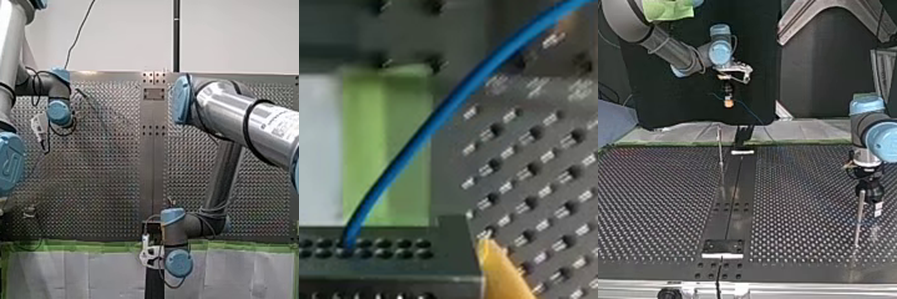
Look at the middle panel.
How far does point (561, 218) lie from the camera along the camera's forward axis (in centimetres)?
36.1

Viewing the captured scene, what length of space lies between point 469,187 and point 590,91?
80 millimetres

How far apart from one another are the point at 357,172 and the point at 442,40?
0.295 ft

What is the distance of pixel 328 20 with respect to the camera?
1.156ft

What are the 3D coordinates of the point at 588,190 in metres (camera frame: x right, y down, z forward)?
(0.071, 0.021, 0.355)

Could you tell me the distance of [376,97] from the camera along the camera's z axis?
1.163 ft

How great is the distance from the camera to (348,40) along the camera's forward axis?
35.3 centimetres

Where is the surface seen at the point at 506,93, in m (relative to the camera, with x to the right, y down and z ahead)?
(0.029, -0.028, 0.342)

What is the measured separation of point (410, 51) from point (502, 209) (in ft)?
0.324

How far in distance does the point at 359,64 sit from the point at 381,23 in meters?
0.026

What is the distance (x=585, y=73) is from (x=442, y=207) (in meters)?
0.106

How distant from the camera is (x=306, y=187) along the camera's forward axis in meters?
0.382

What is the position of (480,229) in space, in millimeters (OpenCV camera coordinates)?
(17, 44, 371)

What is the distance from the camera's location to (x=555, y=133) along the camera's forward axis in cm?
34.6

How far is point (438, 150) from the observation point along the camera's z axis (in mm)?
359

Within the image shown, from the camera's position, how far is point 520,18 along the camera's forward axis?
326 millimetres

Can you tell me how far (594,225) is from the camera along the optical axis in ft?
1.179
